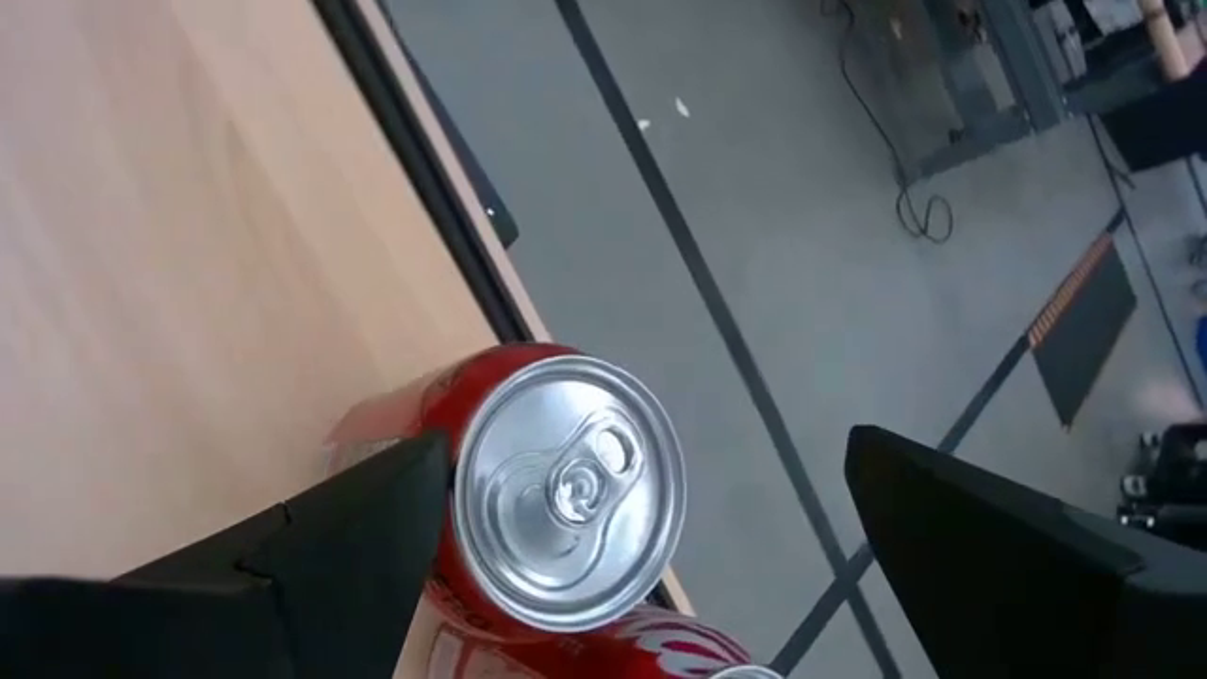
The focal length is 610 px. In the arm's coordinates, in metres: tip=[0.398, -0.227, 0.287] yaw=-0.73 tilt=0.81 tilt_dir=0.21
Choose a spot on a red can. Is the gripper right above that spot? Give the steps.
Red can: pixel (559, 495)
Spot straight below the gripper: (591, 455)
Offset right in the picture ≈ -0.008 m
Offset up in the picture ≈ -0.008 m
Picture right, in the arm's axes = (cos(yaw), sin(yaw)) = (cos(-0.73), sin(-0.73)) = (0.745, -0.667)
Picture up, in the arm's axes = (-sin(yaw), cos(yaw)) = (0.667, 0.745)
Move = offset right × picture right + offset up × picture up = -0.008 × (0.745, -0.667) + (-0.008) × (0.667, 0.745) = (-0.011, -0.001) m
New position = tip + move = (0.398, -0.227) + (-0.011, -0.001) = (0.387, -0.228) m
Length of the move = √((-0.011)² + (-0.001)²) = 0.011 m
Lined up (within 0.02 m)? 0.011 < 0.02, so yes
